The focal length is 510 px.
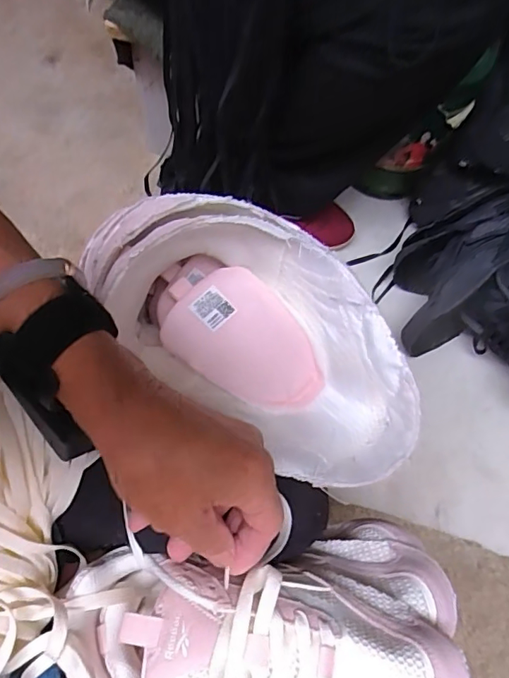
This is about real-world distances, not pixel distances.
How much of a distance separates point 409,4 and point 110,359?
1.472 ft

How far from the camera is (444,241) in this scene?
690 mm

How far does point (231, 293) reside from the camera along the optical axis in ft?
1.17

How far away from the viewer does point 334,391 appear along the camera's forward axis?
0.33 metres

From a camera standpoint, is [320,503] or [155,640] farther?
[320,503]

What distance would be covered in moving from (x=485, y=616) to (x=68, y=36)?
46.80 inches

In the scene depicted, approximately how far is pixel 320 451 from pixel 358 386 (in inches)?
2.20

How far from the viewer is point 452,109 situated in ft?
2.19

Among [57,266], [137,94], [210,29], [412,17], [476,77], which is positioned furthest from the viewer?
[137,94]

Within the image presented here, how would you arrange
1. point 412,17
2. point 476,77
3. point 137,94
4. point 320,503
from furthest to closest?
1. point 137,94
2. point 476,77
3. point 412,17
4. point 320,503

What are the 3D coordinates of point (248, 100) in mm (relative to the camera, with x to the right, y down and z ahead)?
(-7, -262, 588)

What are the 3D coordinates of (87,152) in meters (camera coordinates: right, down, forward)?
(-0.294, -0.324, 0.917)

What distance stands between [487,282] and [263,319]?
420 mm

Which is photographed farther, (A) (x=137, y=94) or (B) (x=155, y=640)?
(A) (x=137, y=94)

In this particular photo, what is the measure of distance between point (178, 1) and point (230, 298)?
1.433 feet

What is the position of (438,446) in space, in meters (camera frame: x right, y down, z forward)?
(0.249, 0.149, 0.683)

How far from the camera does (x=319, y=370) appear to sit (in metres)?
0.34

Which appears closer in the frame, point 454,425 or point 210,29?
point 210,29

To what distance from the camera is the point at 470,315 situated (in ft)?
2.27

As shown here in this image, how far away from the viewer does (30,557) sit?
0.933 feet

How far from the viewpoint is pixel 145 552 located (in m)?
0.30

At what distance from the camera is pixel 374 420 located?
0.32 meters

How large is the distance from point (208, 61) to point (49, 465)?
505 mm
